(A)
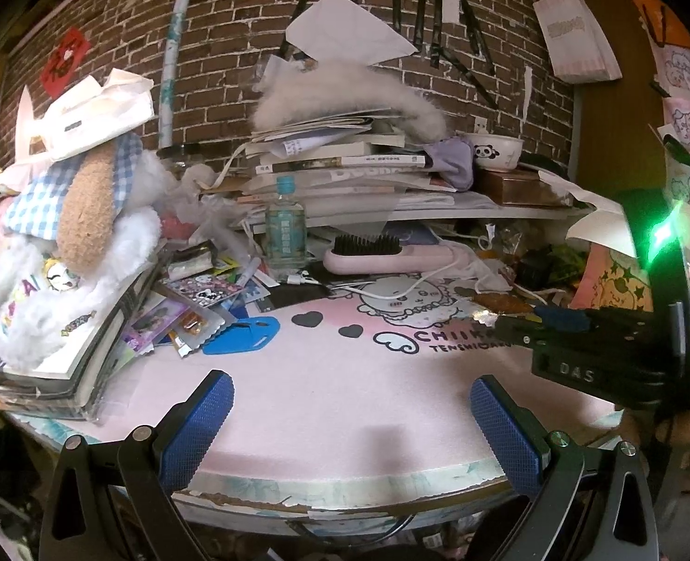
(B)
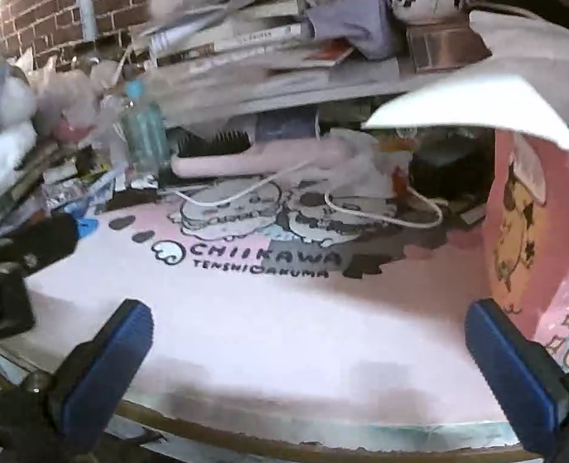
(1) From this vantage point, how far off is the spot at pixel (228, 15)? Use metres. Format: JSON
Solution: {"estimate_m": 0.416}
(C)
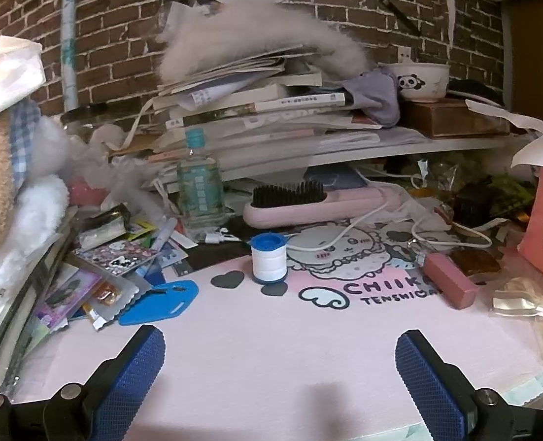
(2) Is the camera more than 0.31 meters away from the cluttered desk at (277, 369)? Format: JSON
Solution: {"estimate": false}
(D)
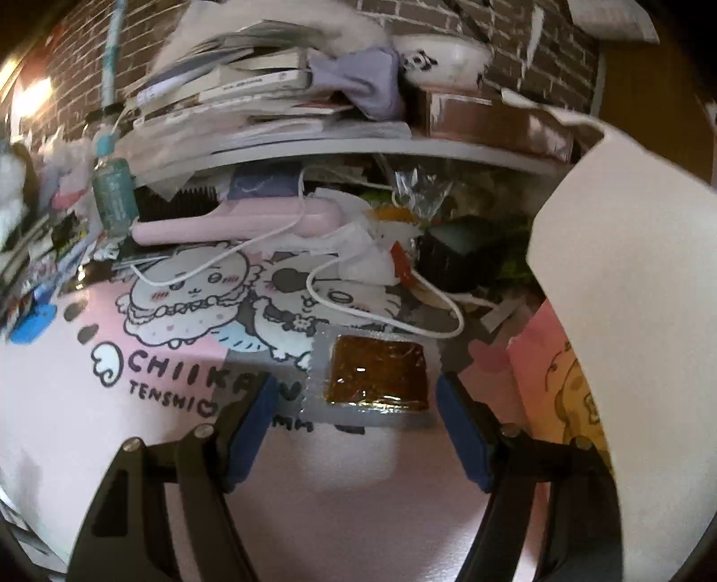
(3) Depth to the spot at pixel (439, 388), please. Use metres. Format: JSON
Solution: {"estimate_m": 0.112}
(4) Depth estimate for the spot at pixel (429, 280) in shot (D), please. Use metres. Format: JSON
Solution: {"estimate_m": 0.197}
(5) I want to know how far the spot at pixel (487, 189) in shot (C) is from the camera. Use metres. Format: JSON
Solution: {"estimate_m": 0.337}
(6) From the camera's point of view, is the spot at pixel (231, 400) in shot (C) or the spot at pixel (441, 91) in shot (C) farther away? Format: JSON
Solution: {"estimate": "spot at pixel (441, 91) in shot (C)"}
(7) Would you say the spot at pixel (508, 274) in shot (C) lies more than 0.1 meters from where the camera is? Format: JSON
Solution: {"estimate": true}
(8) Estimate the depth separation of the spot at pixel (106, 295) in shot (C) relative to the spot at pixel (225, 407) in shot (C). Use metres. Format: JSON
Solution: {"estimate_m": 0.072}
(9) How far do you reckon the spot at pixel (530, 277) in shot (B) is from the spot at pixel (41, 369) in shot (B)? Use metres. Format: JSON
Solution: {"estimate_m": 0.300}
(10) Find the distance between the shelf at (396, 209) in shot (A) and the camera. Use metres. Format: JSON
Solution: {"estimate_m": 0.368}
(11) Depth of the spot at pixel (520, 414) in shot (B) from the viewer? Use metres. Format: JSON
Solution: {"estimate_m": 0.071}
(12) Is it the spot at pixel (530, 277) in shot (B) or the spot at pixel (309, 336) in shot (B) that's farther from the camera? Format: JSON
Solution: {"estimate": "spot at pixel (309, 336) in shot (B)"}
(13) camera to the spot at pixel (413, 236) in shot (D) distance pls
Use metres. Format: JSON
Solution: {"estimate_m": 0.230}
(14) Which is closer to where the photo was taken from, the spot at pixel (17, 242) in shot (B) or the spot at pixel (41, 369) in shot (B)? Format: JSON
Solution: {"estimate": "spot at pixel (17, 242) in shot (B)"}
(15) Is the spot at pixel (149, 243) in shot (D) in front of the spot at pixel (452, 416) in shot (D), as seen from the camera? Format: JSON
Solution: {"estimate": false}
